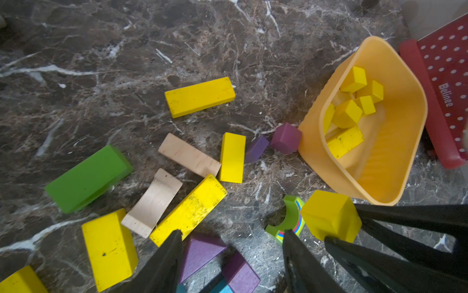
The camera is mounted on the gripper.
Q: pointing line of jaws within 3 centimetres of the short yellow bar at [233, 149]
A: Yes.
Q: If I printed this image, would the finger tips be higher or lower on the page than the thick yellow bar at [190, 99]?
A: The finger tips are lower in the image.
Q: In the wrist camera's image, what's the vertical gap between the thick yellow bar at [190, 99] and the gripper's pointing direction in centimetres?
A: Offset is 4.3 centimetres up.
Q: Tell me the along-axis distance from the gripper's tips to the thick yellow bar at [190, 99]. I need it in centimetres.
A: The thick yellow bar at [190, 99]: 15.3 centimetres.
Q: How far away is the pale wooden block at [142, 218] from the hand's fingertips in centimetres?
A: It measures 11.9 centimetres.
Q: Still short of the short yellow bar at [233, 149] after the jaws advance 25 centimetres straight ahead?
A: No.
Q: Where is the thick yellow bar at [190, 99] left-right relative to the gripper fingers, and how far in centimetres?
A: It's 5.3 centimetres left.
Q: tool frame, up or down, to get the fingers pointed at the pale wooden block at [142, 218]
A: Go down.
